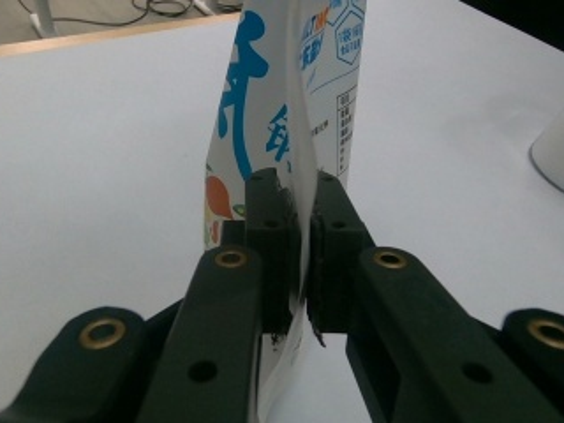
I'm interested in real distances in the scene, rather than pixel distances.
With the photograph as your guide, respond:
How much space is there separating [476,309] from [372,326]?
0.551ft

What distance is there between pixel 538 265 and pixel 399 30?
1.047ft

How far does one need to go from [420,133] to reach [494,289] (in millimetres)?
143

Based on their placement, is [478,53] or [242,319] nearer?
[242,319]

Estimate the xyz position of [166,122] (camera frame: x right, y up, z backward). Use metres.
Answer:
(-0.080, 0.061, -0.259)

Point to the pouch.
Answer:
[288,97]

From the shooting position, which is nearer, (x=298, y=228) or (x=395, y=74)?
(x=298, y=228)

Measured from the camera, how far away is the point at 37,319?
156 millimetres

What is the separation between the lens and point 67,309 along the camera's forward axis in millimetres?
162

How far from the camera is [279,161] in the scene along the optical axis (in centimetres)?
11.0

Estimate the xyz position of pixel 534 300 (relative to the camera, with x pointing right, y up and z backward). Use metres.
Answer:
(0.143, -0.050, -0.223)

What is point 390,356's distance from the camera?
0.065m

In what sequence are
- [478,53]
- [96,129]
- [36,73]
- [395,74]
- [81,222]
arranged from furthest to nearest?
1. [478,53]
2. [395,74]
3. [36,73]
4. [96,129]
5. [81,222]

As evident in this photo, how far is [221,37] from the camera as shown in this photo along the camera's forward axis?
1.172 ft

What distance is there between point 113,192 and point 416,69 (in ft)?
1.051

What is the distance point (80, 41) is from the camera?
0.339 metres

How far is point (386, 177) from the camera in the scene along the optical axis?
26.9 centimetres

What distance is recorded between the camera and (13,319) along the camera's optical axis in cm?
15.4
